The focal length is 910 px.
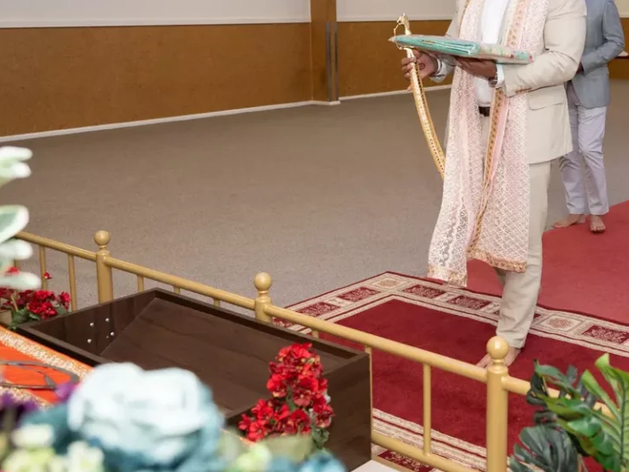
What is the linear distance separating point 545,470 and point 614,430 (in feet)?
0.49

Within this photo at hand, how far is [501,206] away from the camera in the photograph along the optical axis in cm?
310

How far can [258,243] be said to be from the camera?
5092 mm

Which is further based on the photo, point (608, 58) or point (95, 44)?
point (95, 44)

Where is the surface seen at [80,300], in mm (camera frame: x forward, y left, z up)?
(4318, 1038, -280)

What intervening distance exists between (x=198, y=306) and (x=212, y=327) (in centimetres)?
10

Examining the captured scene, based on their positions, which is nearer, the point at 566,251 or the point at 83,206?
the point at 566,251

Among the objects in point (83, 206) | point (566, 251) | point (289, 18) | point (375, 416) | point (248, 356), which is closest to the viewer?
point (248, 356)

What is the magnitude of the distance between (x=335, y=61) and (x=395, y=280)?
779 cm

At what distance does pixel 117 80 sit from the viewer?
9.98 m

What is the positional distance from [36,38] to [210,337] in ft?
24.7

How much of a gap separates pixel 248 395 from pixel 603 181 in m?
3.42

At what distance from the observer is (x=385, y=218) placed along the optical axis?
18.3 feet

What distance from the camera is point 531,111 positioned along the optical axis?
3.02 m

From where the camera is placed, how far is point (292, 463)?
652 millimetres

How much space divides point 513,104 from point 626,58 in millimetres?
13961

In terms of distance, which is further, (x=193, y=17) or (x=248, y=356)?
(x=193, y=17)

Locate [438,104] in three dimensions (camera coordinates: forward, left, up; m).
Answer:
(11.67, -1.62, 1.72)

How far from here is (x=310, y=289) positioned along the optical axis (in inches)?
168

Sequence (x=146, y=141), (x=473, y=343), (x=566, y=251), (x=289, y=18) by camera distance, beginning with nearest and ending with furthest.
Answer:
1. (x=473, y=343)
2. (x=566, y=251)
3. (x=146, y=141)
4. (x=289, y=18)

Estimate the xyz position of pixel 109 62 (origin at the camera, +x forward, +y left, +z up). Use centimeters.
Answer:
(984, 214, 185)

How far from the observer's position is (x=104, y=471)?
0.60 metres

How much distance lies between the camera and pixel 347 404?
1.99 meters
